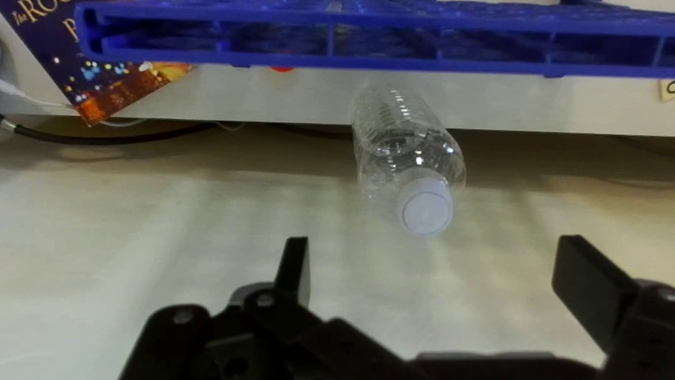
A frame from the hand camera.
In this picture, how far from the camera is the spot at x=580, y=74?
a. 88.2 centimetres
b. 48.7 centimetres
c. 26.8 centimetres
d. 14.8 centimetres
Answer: d
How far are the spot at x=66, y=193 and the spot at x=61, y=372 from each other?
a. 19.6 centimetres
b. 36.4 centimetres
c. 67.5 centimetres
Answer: a
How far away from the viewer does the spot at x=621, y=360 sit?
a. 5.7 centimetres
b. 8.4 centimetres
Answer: b
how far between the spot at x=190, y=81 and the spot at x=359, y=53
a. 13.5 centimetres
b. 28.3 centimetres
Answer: b
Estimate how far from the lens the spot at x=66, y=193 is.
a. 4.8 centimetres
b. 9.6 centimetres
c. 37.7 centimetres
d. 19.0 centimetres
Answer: c
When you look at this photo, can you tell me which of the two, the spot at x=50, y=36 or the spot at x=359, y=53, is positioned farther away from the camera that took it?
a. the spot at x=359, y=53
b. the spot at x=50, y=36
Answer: b
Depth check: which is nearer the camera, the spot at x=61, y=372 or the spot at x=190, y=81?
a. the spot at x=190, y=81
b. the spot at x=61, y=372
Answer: b
